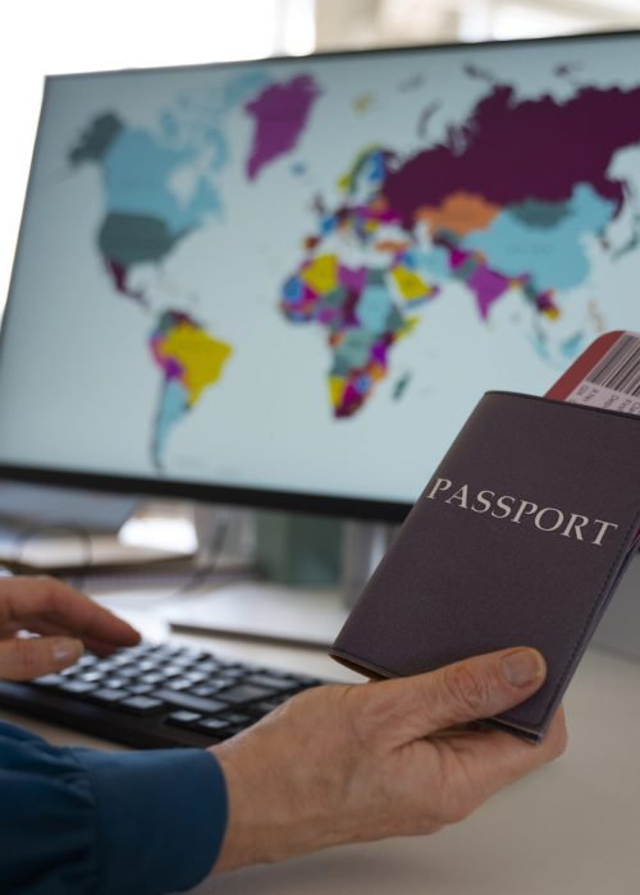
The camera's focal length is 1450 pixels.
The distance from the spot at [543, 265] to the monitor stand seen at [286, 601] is 0.435m.
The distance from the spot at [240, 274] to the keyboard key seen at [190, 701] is 0.424m.
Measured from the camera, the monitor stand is 1.299m away.
